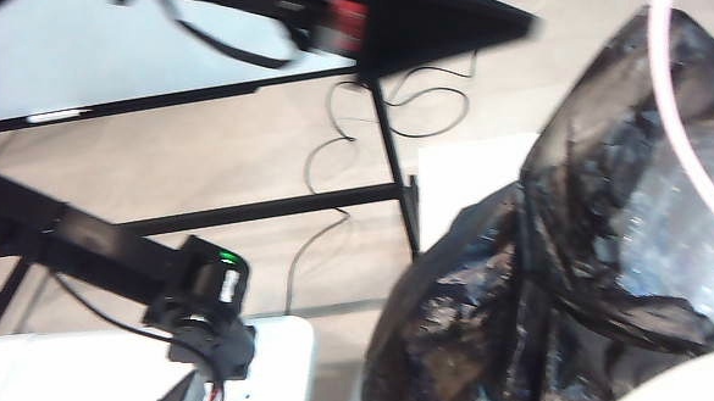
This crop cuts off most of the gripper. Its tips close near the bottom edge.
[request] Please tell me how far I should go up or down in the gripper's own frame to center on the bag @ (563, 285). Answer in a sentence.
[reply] For the arm to point straight at the bag @ (563, 285), its up/down shift in gripper coordinates is 12.9 centimetres down.
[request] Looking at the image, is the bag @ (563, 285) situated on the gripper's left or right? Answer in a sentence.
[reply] Measured against the claw, the bag @ (563, 285) lies right.
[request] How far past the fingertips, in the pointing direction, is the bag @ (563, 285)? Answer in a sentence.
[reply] The gripper's remaining advance to be level with the bag @ (563, 285) is 16.7 centimetres.
